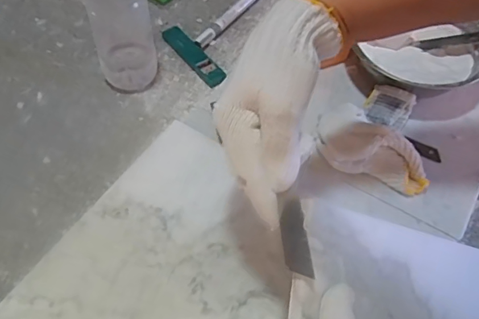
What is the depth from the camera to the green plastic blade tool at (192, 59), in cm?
56.4
